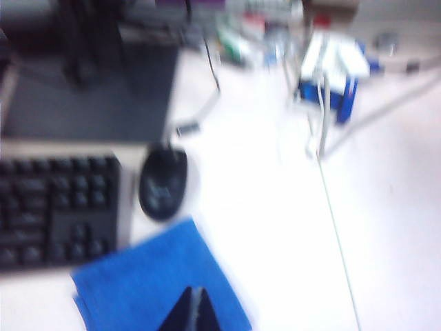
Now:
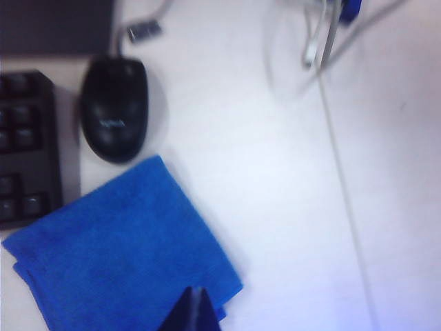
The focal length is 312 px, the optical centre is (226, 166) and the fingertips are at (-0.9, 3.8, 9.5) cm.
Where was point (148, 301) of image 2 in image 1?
out of view
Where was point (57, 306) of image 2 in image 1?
out of view
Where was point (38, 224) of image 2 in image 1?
[95, 264]
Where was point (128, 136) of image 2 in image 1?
[171, 203]
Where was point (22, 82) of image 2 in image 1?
[102, 162]
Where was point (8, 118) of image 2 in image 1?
[89, 186]
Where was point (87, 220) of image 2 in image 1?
[132, 264]
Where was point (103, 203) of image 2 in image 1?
[146, 252]
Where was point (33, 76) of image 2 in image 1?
[110, 158]
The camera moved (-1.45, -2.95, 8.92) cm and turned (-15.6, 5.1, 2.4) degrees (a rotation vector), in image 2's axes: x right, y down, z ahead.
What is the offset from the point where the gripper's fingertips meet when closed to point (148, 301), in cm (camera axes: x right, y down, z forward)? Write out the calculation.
In image 1: out of view, so can't triangulate
Estimated depth ≈ 26.7 cm
Right of the camera = (x − centre x) × depth ÷ focal length = (148 − 226) × 26.7 ÷ 312 = -6.7 cm
Down from the camera = (y − centre y) × depth ÷ focal length = (301 − 166) × 26.7 ÷ 312 = 11.6 cm
Offset = (right, down, depth) − fingertips = (-6.7, 11.6, 26.7) − (-0.9, 3.8, 9.5) = (-5.8, 7.8, 17.2) cm
Between the fingers? no
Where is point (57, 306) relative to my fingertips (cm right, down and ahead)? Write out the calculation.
In image 1: out of view, so can't triangulate
Estimated depth ≈ 25.7 cm
Right of the camera = (x − centre x) × depth ÷ focal length = (57 − 226) × 25.7 ÷ 312 = -13.9 cm
Down from the camera = (y − centre y) × depth ÷ focal length = (306 − 166) × 25.7 ÷ 312 = 11.5 cm
Offset = (right, down, depth) − fingertips = (-13.9, 11.5, 25.7) − (-0.9, 3.8, 9.5) = (-13.0, 7.7, 16.2) cm
Between the fingers? no
